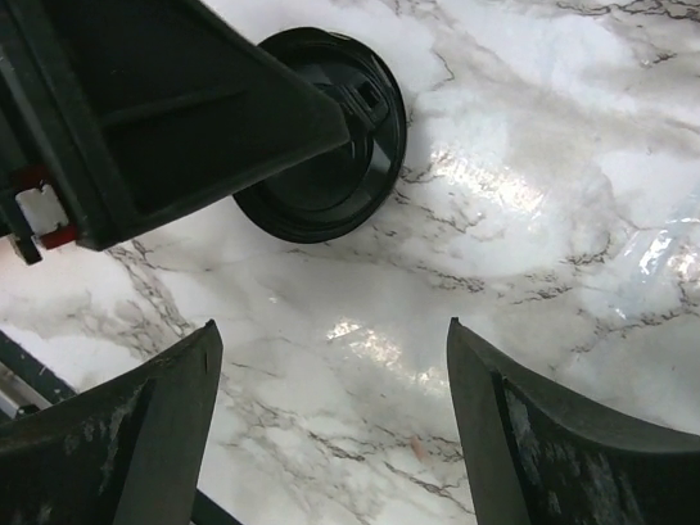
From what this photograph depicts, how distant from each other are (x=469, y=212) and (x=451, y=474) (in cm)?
12.0

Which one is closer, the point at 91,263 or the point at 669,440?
the point at 669,440

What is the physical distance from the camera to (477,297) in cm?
22.5

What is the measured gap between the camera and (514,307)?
0.219 meters

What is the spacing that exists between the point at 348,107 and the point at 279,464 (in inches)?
7.14

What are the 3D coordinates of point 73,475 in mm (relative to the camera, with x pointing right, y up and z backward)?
(-39, -30, -71)

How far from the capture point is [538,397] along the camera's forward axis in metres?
0.090

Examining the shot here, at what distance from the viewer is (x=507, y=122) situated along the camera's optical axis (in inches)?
8.68

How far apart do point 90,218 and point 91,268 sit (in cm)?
22.9

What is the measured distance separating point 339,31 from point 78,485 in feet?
0.756

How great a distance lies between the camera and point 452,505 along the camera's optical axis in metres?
0.227

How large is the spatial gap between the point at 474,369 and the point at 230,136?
0.084m

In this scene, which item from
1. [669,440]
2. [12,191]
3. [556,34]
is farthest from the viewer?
[556,34]

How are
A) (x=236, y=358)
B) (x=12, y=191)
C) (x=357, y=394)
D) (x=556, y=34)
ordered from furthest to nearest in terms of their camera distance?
1. (x=236, y=358)
2. (x=357, y=394)
3. (x=556, y=34)
4. (x=12, y=191)

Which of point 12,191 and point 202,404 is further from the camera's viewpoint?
point 202,404

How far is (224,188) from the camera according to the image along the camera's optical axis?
0.125m

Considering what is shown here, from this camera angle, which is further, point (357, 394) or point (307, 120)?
point (357, 394)

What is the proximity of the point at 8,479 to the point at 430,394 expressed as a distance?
193 millimetres

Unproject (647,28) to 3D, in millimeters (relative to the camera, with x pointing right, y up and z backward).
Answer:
(120, 94, -202)

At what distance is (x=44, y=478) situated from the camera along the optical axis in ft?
0.210

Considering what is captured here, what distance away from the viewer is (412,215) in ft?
0.770

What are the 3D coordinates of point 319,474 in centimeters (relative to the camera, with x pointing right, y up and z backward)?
(-1.5, -10.7, -25.1)

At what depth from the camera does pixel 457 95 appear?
0.228 m
